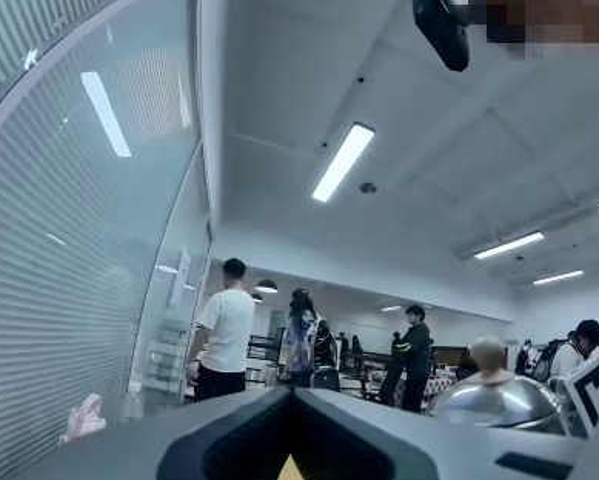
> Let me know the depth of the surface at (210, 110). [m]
1.514 m
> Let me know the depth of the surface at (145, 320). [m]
1.110 m
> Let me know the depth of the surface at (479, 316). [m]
4.620 m
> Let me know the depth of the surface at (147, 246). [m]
1.038 m
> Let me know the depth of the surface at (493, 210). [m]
3.557 m
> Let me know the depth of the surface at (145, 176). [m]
0.880 m
